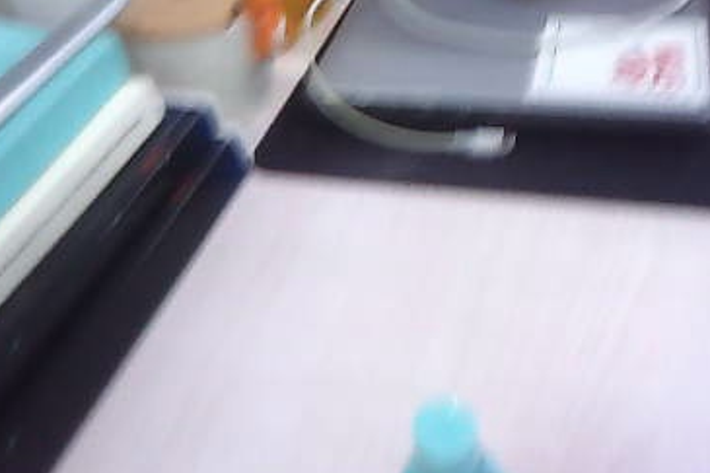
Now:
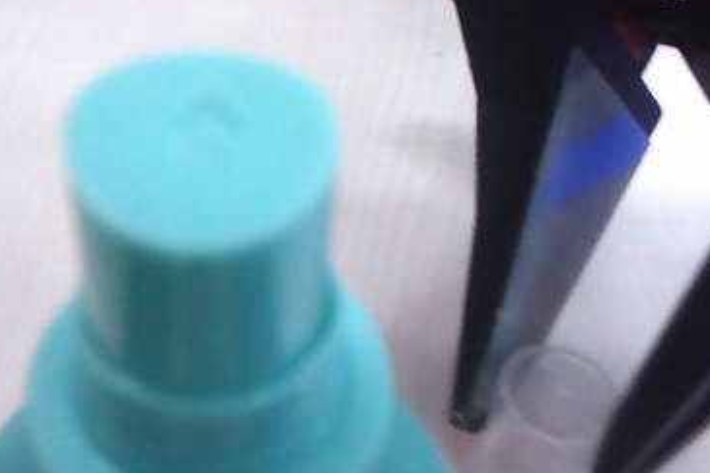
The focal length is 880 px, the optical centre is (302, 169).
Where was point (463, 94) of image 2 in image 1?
[638, 304]
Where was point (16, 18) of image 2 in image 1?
[353, 254]
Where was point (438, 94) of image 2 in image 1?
[619, 304]
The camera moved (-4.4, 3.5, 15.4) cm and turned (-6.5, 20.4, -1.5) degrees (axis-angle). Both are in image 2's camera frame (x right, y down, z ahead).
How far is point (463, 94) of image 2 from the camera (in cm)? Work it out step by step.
Match in image 1: (638, 304)
Lens distortion: small
Without the rotation = (638, 304) rotated by (6.5, -20.4, 1.5) degrees = (306, 201)
Parallax in x = 306 - 463 = -157 px
Pixels from centre = 306 - 302 = 4 px
Depth = (focal length · move right - pixels from centre · move ahead) / parallax = (880 · (-4.4) - 4 · 15.4) / (-157) = (-3872 - 61.6) / (-157) = -3933.6 / (-157) = 25.1 cm
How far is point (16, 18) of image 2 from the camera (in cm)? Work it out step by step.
Match in image 1: (353, 254)
Lens distortion: small
Without the rotation = (353, 254) rotated by (6.5, -20.4, 1.5) degrees = (31, 151)
Parallax in y = 151 - 18 = 133 px
Pixels from centre = 151 - 169 = -18 px
Depth = (focal length · move down - pixels from centre · move ahead) / parallax = (880 · 3.5 - (-18) · 15.4) / 133 = (3080 - (-277.2)) / 133 = 3357.2 / 133 = 25.2 cm
